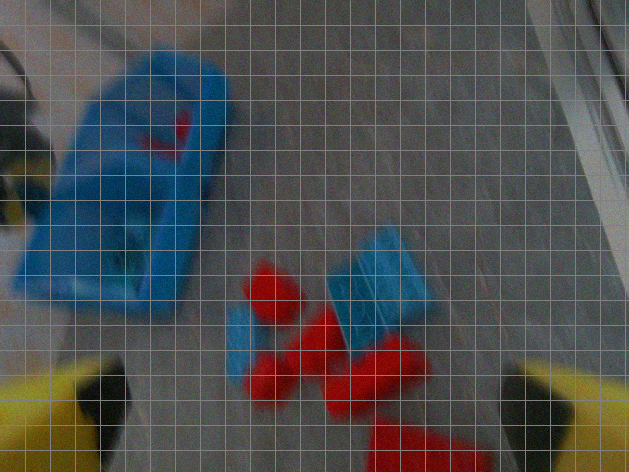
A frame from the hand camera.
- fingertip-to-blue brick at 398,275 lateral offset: right 0.055 meters
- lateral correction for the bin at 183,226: left 0.147 meters
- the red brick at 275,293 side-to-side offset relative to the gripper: left 0.031 meters
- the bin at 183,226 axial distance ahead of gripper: 0.320 meters
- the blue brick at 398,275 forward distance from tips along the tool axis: 0.150 meters
